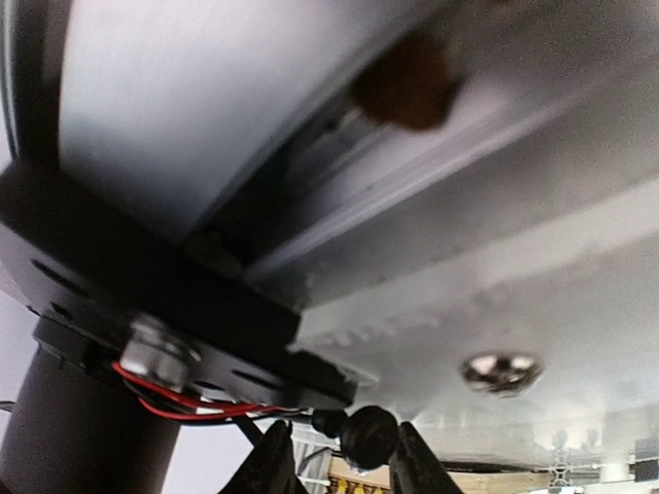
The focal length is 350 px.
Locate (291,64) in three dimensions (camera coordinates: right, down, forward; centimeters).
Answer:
(-0.3, -1.2, 2.0)

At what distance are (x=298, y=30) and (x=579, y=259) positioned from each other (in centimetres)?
2.8

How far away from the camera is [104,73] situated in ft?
0.073

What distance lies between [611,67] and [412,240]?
23 millimetres

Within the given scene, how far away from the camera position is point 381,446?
7.2cm

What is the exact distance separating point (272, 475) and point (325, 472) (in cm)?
33.7

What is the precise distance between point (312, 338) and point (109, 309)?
0.032 meters

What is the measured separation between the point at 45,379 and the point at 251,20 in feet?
0.385

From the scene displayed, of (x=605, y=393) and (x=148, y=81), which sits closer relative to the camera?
(x=148, y=81)

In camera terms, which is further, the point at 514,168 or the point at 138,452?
the point at 138,452

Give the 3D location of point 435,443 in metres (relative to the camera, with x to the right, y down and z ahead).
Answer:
(0.048, 0.093, 0.152)

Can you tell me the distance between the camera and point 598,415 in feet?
0.215

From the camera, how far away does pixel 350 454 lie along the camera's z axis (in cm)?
6.9

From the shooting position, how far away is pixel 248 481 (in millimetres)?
62

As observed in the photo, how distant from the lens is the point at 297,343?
2.15 inches

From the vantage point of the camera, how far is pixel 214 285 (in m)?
0.047

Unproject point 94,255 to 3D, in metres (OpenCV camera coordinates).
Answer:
(-0.033, 0.000, 0.038)

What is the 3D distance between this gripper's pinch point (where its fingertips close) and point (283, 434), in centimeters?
1.9

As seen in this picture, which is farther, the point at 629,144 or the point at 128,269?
the point at 128,269

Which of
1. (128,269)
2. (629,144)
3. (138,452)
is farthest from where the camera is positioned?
(138,452)

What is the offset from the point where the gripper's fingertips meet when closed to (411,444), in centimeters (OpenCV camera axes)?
(1.7, -0.7, -1.7)

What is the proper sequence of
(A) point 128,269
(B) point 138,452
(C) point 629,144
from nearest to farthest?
(C) point 629,144
(A) point 128,269
(B) point 138,452

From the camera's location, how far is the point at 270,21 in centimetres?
1.7

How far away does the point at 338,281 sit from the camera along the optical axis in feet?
0.137

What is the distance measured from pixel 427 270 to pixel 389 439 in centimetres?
5.6

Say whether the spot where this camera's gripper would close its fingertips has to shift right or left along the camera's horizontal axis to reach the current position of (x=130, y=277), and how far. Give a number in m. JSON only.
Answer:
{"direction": "left", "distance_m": 0.029}
